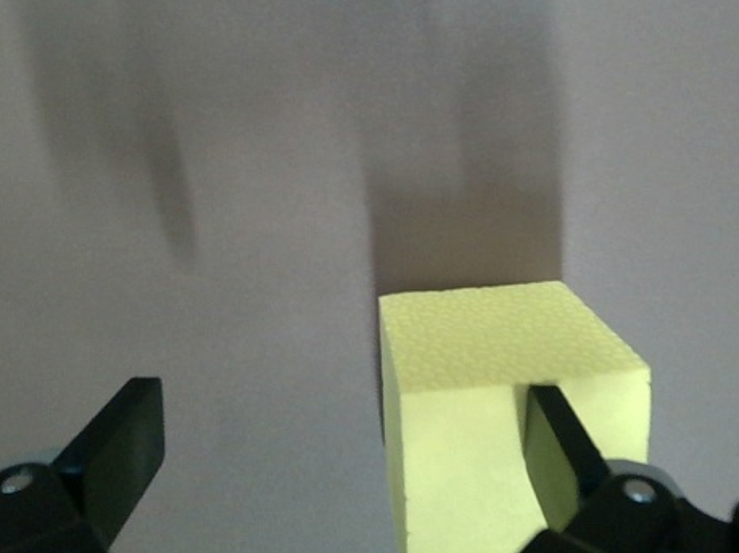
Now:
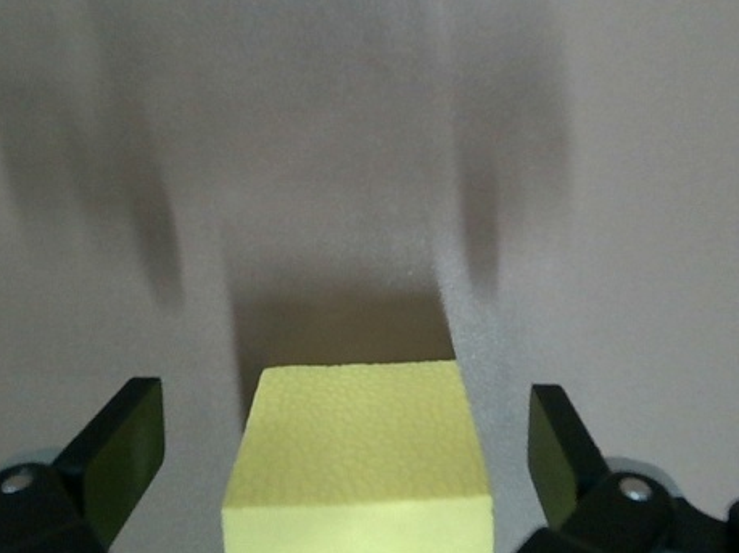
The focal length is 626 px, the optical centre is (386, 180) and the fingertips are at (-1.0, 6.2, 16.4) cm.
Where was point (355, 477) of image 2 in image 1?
[517, 366]
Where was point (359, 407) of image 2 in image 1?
[488, 318]
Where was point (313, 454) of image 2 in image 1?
[465, 351]
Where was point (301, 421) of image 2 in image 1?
[439, 330]
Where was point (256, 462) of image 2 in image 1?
[415, 360]
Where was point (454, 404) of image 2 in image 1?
[577, 310]
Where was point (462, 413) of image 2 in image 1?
[588, 316]
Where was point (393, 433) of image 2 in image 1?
[531, 333]
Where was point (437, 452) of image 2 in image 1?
[580, 342]
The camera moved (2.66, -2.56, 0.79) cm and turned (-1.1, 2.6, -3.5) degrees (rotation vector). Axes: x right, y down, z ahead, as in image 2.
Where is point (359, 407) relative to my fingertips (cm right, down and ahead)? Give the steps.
Match in image 1: (488, 318)
Lens distortion: small
With the camera's turn undone = (488, 318) rotated by (1.1, -2.6, 3.5) degrees = (451, 310)
Parallax in y = 310 - 407 = -97 px
Pixels from centre = 310 - 180 = 130 px
Depth = (focal length * move down - pixels from centre * move ahead) / parallax = (626 * (-2.56) - 130 * 0.79) / (-97) = (-1602.56 - 102.7) / (-97) = -1705.26 / (-97) = 17.6 cm
Right of the camera = (x - centre x) * depth / focal length = (359 - 386) * 17.6 / 626 = -0.8 cm
Down from the camera = (y - centre y) * depth / focal length = (407 - 180) * 17.6 / 626 = 6.4 cm
From the fingertips = (right, down, depth) - fingertips = (-0.8, 6.4, 17.6) - (-1.0, 6.2, 16.4) = (0.2, 0.2, 1.2) cm
Would closing now pinch that exact spot? maybe
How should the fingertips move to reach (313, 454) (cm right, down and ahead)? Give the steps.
Match in image 1: (465, 351)
Lens distortion: small
With the camera's turn undone = (465, 351) rotated by (1.1, -2.6, 3.5) degrees = (426, 341)
Parallax in x = 426 - 313 = 113 px
Pixels from centre = 426 - 386 = 40 px
Depth = (focal length * move right - pixels from centre * move ahead) / parallax = (626 * 2.66 - 40 * 0.79) / 113 = (1665.16 - 31.6) / 113 = 1633.56 / 113 = 14.5 cm
Right of the camera = (x - centre x) * depth / focal length = (313 - 386) * 14.5 / 626 = -1.7 cm
Down from the camera = (y - centre y) * depth / focal length = (454 - 180) * 14.5 / 626 = 6.3 cm
From the fingertips = (right, down, depth) - fingertips = (-1.7, 6.3, 14.5) - (-1.0, 6.2, 16.4) = (-0.7, 0.1, -1.9) cm
Would closing now pinch that exact spot? yes
